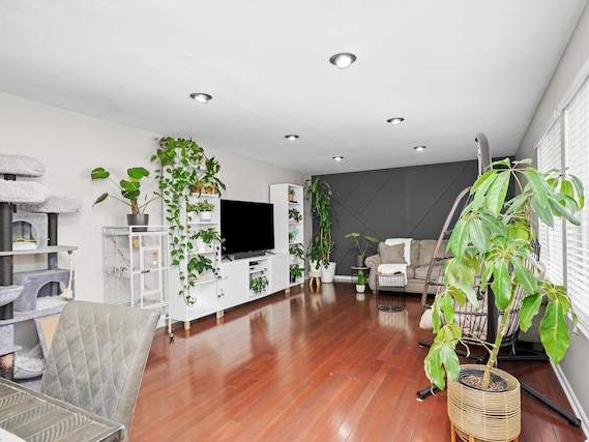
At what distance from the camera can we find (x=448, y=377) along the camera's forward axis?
1.64m

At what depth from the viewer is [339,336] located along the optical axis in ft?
11.9

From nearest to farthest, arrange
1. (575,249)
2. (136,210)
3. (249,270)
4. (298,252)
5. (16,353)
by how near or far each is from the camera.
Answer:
(575,249), (16,353), (136,210), (249,270), (298,252)

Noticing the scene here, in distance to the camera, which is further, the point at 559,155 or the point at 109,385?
the point at 559,155

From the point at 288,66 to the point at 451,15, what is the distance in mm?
1061

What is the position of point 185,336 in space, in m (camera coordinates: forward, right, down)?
(3.76, -1.18, 1.26)

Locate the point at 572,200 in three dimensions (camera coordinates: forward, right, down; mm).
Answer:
(1344, 1138, -84)

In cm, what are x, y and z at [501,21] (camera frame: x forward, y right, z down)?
(183, 114, -110)

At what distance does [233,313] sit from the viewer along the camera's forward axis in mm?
4739

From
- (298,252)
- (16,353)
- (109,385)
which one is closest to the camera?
(109,385)

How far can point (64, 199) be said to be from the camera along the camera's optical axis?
2847 mm

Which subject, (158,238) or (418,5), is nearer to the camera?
(418,5)

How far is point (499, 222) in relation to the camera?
1425 mm

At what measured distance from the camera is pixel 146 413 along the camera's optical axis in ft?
7.33

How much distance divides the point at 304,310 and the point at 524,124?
3.55 metres

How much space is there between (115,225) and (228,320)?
1.75 m

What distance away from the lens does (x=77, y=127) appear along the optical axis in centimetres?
329

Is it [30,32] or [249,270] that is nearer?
[30,32]

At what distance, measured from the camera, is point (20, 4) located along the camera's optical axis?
172 cm

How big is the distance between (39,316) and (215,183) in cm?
237

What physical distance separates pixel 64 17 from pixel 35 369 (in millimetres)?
2403

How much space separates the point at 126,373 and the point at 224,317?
11.2 ft

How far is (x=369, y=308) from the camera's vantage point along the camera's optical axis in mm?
4779
